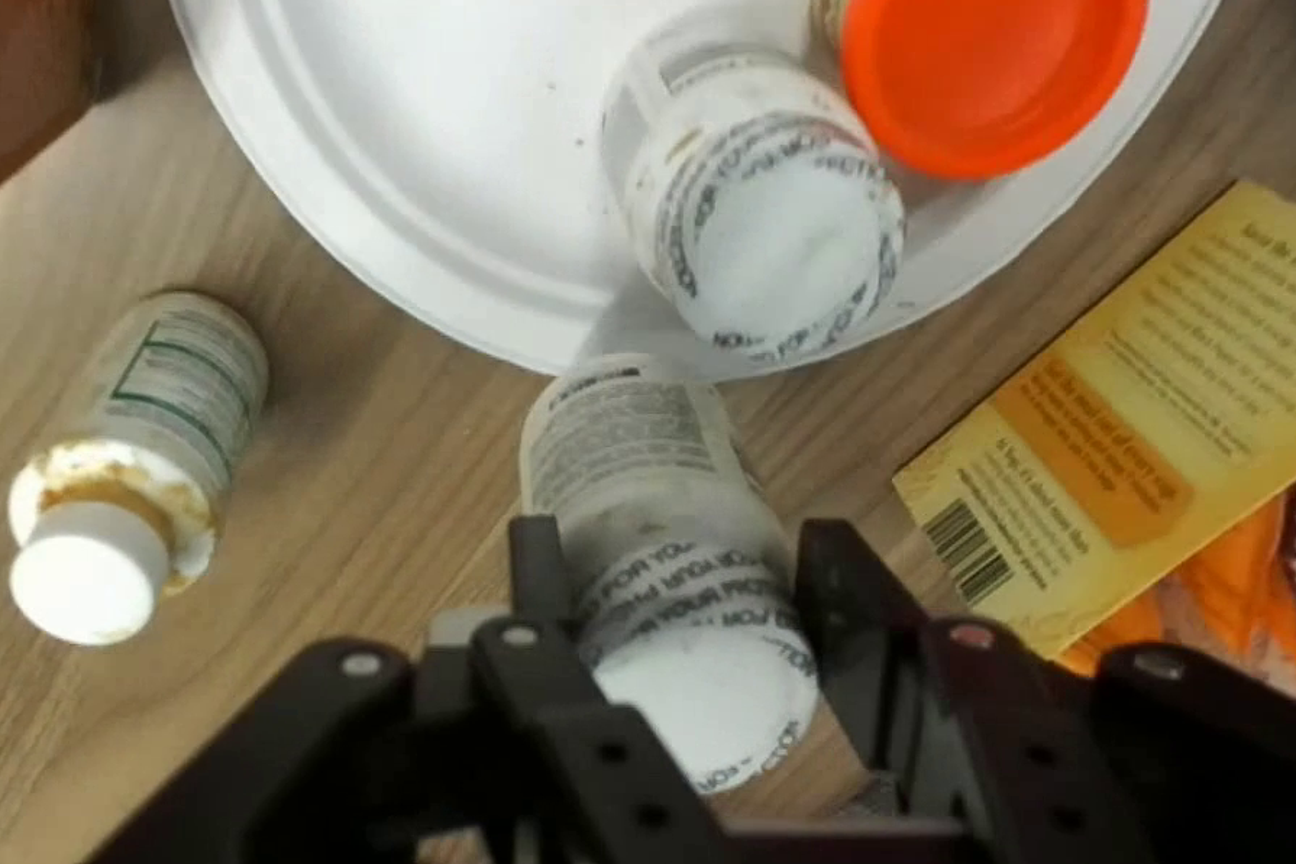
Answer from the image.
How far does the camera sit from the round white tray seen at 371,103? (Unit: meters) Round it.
roughly 0.24 meters

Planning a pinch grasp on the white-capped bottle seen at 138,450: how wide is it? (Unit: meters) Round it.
roughly 0.03 meters

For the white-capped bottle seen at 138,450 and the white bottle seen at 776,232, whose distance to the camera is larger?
the white-capped bottle

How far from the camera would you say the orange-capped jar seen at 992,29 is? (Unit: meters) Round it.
roughly 0.19 meters

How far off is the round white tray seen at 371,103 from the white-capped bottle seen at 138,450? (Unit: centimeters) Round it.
roughly 9 centimeters

